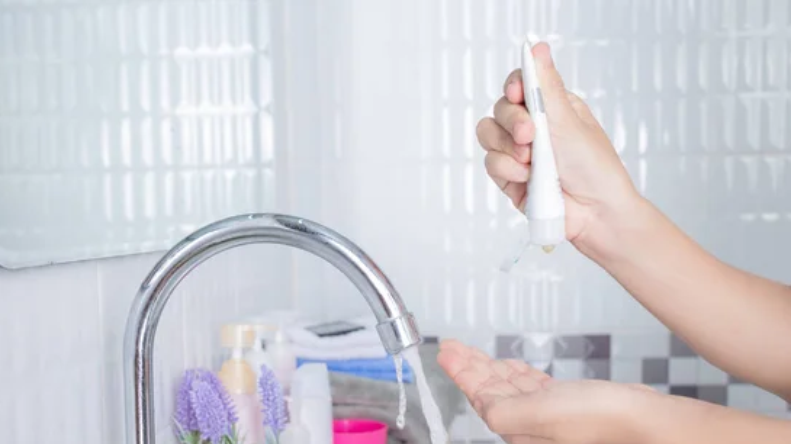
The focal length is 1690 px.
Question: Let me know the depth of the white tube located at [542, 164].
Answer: Depth: 114.5 cm.

